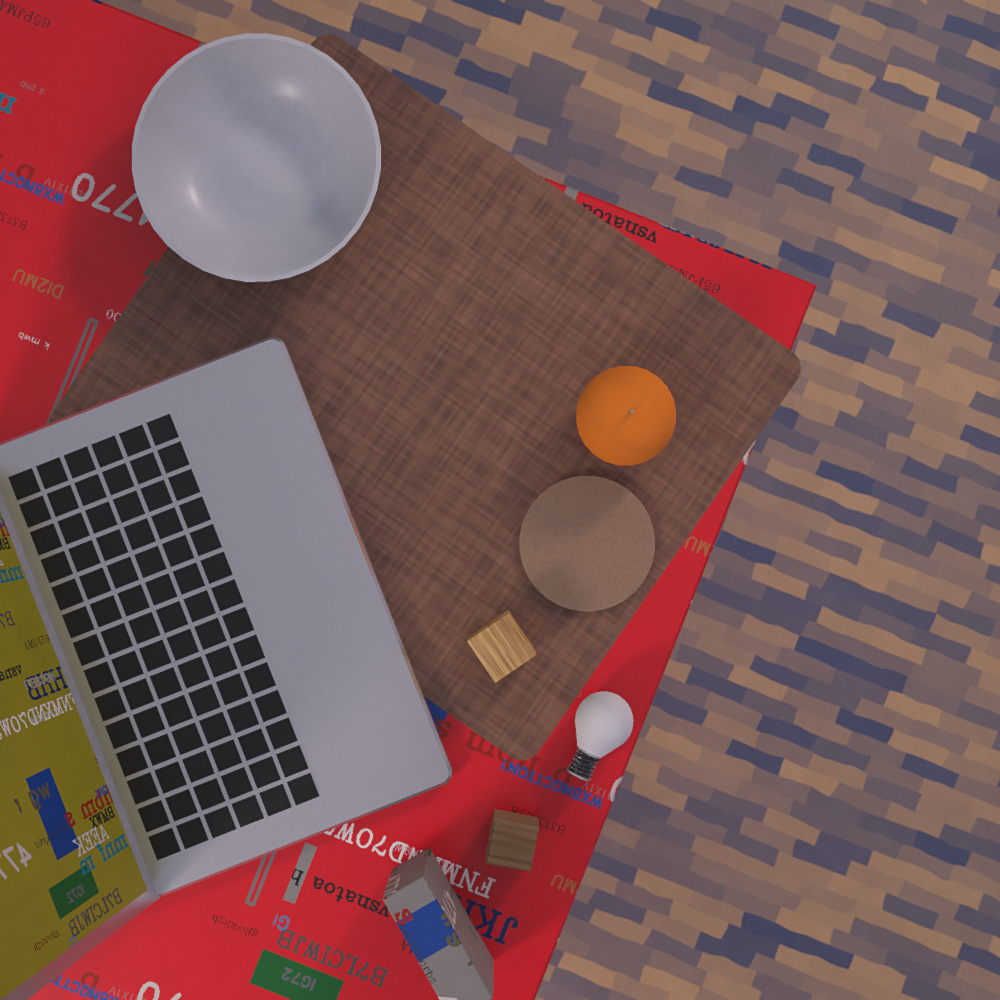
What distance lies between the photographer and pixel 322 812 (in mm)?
855

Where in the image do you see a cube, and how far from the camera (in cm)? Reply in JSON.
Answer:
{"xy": [501, 646], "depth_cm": 83.7}

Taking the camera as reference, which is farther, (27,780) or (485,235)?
(485,235)

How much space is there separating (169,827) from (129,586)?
0.16m

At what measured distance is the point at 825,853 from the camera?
5.650ft

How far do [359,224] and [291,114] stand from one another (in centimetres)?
10.1

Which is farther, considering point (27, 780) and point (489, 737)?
point (489, 737)

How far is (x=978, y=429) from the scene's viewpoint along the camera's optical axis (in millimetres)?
1731

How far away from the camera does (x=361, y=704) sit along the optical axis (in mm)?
856

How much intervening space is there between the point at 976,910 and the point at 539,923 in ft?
3.50

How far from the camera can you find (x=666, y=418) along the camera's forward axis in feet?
2.69

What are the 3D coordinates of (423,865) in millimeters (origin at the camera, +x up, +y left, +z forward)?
(-225, 47, 824)

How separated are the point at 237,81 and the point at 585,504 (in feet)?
1.15

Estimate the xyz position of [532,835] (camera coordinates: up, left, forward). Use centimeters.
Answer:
(-21.0, -2.0, 83.8)

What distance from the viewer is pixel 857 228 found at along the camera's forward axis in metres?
1.74

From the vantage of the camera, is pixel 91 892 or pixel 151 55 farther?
pixel 151 55

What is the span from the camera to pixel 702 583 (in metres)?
1.73

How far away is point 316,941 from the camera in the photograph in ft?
2.84

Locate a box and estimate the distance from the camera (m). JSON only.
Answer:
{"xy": [439, 930], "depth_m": 0.795}
